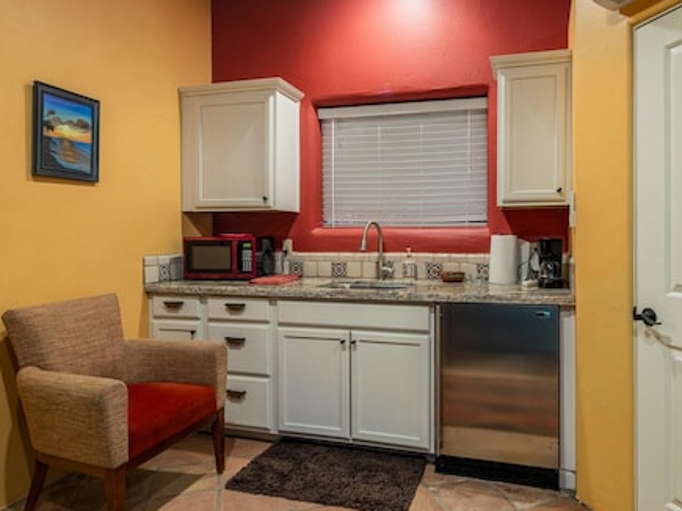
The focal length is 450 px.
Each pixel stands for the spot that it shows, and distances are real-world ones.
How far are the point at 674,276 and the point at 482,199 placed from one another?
61.5 inches

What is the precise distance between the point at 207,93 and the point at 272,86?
0.50 m

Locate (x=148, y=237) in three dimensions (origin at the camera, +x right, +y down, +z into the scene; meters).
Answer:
(-1.21, -0.12, 3.03)

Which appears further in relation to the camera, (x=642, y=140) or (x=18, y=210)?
(x=18, y=210)

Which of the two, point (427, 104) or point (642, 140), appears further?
point (427, 104)

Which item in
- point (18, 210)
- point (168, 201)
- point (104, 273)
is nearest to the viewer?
point (18, 210)

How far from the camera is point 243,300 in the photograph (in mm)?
2754

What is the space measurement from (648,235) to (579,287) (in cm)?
41

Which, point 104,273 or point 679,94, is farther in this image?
point 104,273

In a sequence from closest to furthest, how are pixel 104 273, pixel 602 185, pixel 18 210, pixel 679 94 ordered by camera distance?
pixel 679 94 → pixel 602 185 → pixel 18 210 → pixel 104 273

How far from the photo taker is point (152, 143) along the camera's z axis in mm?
3040

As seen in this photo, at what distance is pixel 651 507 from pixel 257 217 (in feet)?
9.40

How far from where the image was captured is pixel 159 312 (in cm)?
297

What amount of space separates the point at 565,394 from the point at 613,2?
1.71 metres

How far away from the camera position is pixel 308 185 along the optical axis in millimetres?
3350

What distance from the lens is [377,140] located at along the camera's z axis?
10.7 ft

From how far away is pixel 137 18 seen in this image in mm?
2872

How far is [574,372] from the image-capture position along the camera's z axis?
2.01 meters

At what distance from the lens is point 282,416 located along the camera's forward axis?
107 inches

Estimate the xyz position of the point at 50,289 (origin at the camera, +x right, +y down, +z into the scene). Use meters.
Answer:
(-1.41, 0.16, 2.41)

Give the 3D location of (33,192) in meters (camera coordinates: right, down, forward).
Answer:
(-1.45, -0.31, 2.31)

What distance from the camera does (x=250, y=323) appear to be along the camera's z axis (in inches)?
108

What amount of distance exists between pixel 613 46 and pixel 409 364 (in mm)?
1767
